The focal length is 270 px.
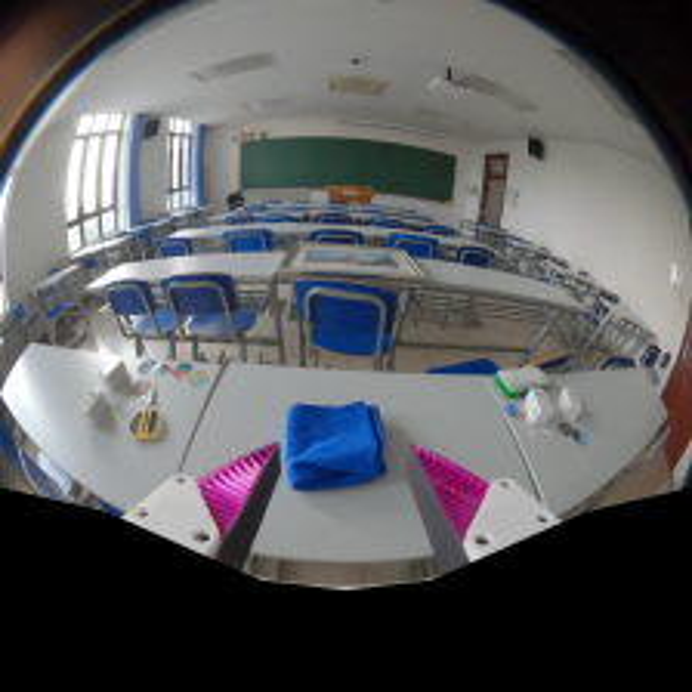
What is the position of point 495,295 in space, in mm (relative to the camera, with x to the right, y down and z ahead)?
(716, -240, 1141)

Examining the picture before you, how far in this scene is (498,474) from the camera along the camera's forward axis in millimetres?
373

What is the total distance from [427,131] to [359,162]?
206.9 centimetres

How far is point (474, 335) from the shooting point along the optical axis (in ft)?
7.59

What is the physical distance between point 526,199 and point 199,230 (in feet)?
18.39

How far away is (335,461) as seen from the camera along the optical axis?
35.2 centimetres

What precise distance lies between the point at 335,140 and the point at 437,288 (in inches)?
244.15

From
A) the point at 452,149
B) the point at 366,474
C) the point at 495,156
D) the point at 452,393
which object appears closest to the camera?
the point at 366,474

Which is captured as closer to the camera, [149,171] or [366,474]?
[366,474]

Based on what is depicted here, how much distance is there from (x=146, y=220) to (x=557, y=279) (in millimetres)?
6892

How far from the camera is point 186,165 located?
463.2cm

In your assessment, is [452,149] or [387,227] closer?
[387,227]

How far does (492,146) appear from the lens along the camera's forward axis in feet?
14.51

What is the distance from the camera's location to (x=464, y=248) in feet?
6.24

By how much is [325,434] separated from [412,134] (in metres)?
7.36

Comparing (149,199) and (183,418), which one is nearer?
(183,418)

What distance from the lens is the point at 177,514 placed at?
0.06 meters

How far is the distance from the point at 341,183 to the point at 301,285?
19.894 feet

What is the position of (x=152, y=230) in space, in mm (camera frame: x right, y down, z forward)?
(-2983, -1771, 3060)

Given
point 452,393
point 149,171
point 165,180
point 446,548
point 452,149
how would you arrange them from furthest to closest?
point 452,149
point 165,180
point 149,171
point 452,393
point 446,548

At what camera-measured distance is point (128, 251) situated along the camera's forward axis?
2.62m

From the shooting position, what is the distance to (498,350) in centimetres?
190.4

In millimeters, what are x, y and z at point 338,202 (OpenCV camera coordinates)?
(-170, -2998, 5132)
